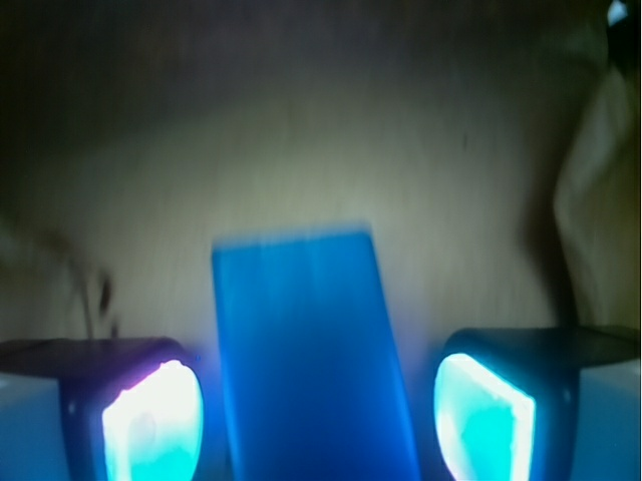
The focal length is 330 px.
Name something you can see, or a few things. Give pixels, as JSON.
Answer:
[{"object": "blue block", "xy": [306, 350]}]

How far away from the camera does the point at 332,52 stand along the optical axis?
8.2 centimetres

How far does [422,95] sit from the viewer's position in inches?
3.15

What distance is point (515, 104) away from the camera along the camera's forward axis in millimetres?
80

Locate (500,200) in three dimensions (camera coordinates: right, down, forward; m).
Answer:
(0.046, -0.010, 0.077)

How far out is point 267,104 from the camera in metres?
0.081

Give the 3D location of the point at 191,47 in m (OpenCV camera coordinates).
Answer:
(-0.030, -0.052, 0.084)

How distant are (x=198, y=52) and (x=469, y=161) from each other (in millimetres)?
74

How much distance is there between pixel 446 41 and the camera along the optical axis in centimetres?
8.2

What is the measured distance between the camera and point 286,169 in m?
0.079

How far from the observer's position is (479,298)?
0.074 m

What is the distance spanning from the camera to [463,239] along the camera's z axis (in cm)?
7.6

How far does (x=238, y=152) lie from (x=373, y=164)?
33 millimetres

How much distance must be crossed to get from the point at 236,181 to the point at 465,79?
0.206 ft

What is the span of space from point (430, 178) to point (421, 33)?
0.040m
